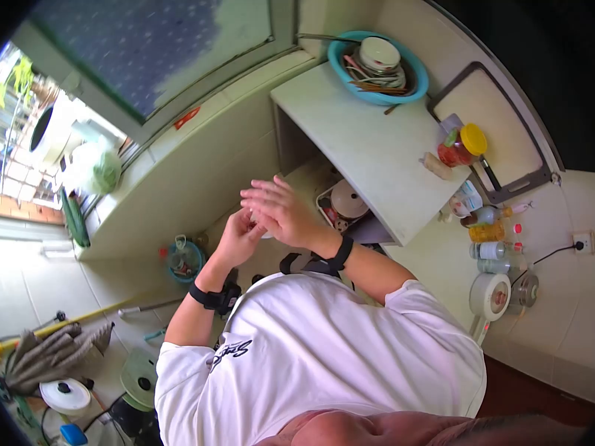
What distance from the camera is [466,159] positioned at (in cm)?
50.0

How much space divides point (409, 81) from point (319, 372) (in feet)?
2.478

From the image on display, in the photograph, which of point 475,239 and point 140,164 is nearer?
point 140,164

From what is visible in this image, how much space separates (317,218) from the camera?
1.355 m

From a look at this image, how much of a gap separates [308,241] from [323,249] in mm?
34

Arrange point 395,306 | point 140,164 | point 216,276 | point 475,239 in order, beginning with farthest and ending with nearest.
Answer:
point 475,239, point 140,164, point 216,276, point 395,306

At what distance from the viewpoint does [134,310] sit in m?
0.655

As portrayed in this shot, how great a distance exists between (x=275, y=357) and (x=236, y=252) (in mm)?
186

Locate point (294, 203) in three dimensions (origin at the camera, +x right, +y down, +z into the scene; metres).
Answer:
(-0.005, -0.034, 0.393)

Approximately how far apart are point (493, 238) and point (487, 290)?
0.627 ft

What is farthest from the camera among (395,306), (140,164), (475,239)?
(475,239)

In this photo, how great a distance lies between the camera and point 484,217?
22.67 inches

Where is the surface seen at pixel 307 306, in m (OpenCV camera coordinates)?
(0.016, 0.132, 0.345)

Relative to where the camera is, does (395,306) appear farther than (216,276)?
No

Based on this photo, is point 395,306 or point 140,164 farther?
point 140,164

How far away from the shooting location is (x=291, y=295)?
15.13 inches

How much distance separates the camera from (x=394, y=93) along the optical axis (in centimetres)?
54.1

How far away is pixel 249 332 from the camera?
0.326m

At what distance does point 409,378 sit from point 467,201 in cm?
67.7

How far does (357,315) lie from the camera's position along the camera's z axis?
30.0 centimetres

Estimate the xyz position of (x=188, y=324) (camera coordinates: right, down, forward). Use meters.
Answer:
(-0.189, 0.173, 0.333)

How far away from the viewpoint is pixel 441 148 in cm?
56.8

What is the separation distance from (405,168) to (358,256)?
1.129ft
